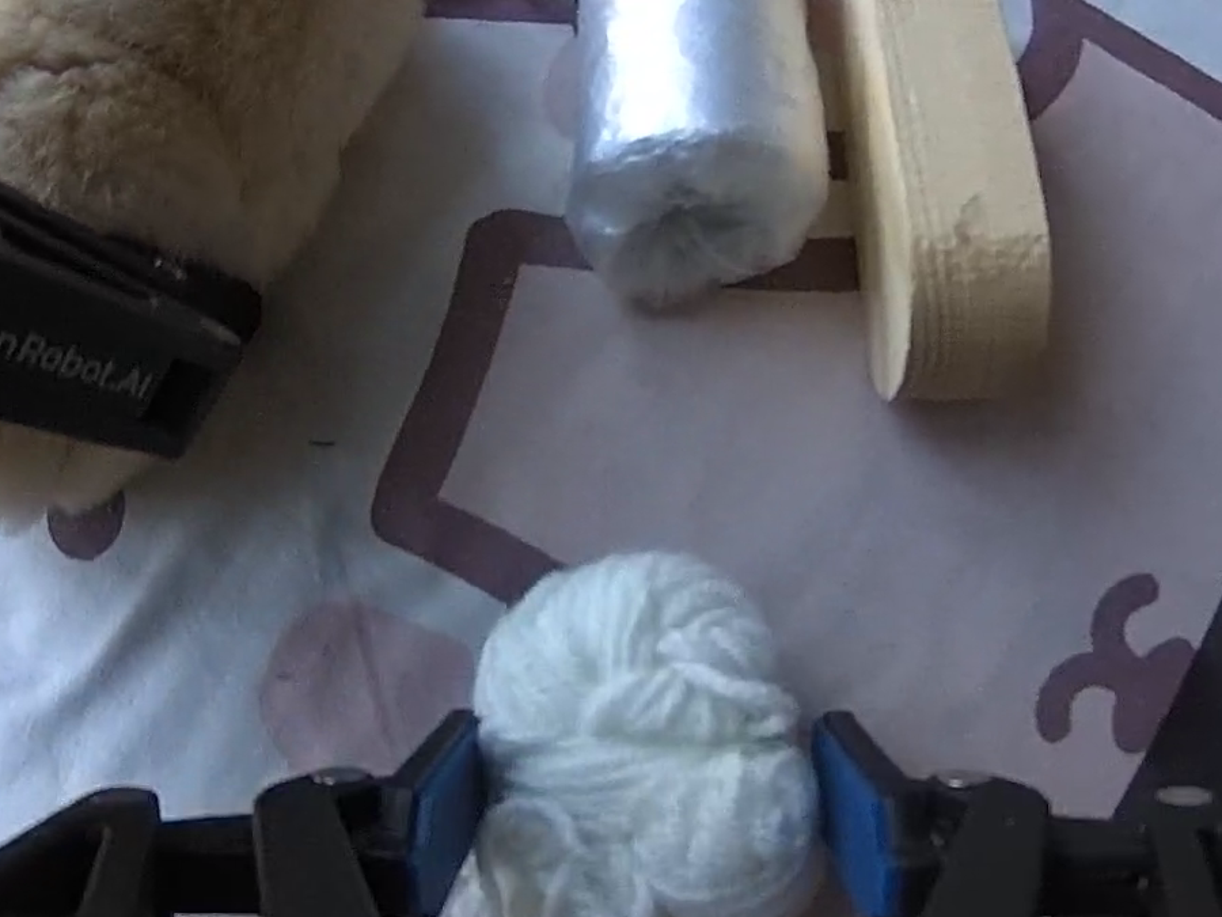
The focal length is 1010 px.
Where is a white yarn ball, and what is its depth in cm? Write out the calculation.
Pixel: (638, 768)
Endpoints: (491, 788), (811, 759)
Size in the image = sqrt((811 - 491)^2 + (788 - 759)^2) = 321 px
Physical size ≈ 4.2 cm
Depth = focal length * physical size / size in the image = 1010 * 4.2 / 321 = 13.2 cm
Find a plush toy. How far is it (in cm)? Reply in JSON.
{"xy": [163, 48], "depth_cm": 14.4}
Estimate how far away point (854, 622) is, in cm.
18.1
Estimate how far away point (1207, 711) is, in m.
0.16
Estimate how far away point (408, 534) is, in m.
0.19
